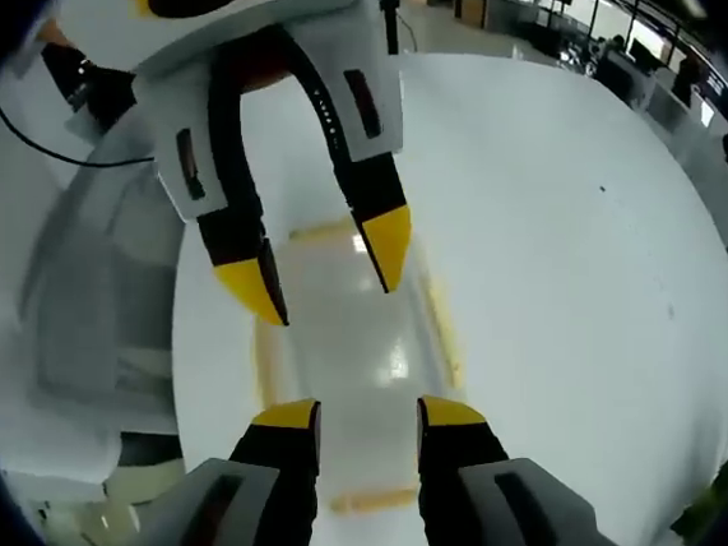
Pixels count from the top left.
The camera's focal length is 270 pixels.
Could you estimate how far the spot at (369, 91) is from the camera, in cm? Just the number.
7.8
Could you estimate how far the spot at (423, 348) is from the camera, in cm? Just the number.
21.4
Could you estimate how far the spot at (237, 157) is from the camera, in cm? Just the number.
8.8
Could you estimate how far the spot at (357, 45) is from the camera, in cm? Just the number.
6.6
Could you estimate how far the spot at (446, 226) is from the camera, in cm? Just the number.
26.3
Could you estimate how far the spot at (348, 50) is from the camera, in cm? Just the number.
6.7
